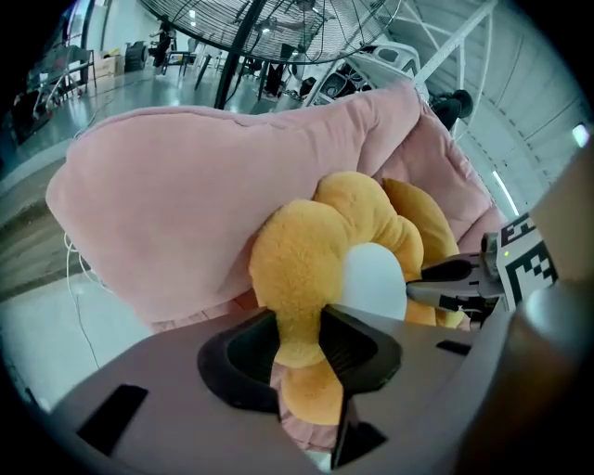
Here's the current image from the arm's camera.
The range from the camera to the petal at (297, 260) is 9.7 cm.
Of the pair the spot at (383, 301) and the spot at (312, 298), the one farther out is the spot at (383, 301).
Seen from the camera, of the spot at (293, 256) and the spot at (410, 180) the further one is the spot at (410, 180).
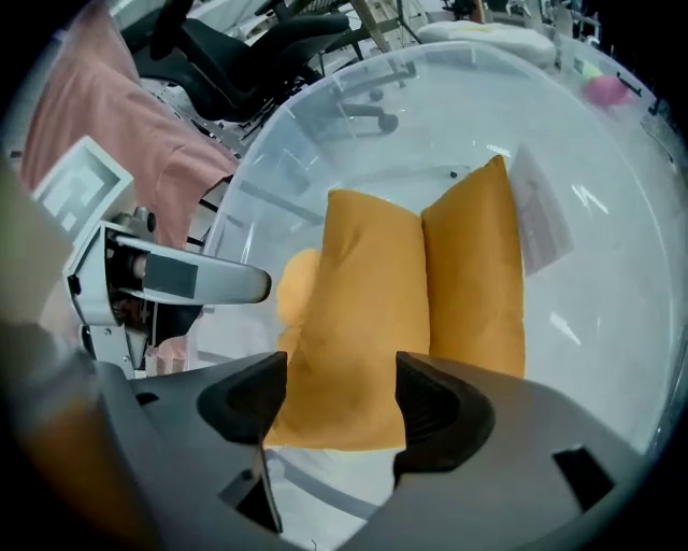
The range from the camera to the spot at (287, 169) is 29.8 cm.
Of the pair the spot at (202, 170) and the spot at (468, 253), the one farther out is the spot at (202, 170).
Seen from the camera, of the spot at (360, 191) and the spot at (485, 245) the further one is the spot at (360, 191).
